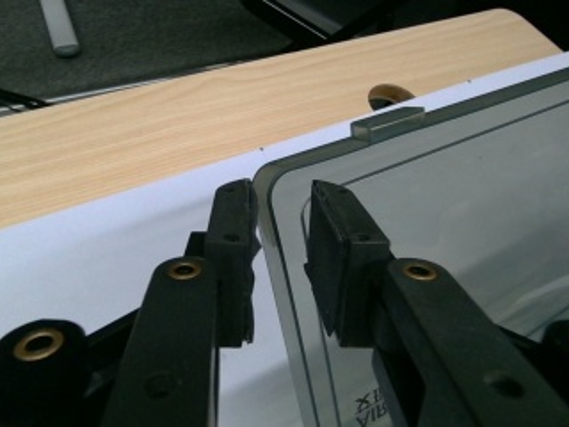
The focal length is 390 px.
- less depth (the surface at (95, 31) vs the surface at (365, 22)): The surface at (365, 22)
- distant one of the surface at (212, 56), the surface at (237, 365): The surface at (212, 56)
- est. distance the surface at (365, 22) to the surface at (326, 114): 41 cm
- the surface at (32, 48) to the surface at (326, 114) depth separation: 76 cm
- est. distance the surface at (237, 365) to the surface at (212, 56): 122 cm
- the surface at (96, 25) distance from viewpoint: 118 cm
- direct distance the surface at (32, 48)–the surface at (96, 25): 21 cm
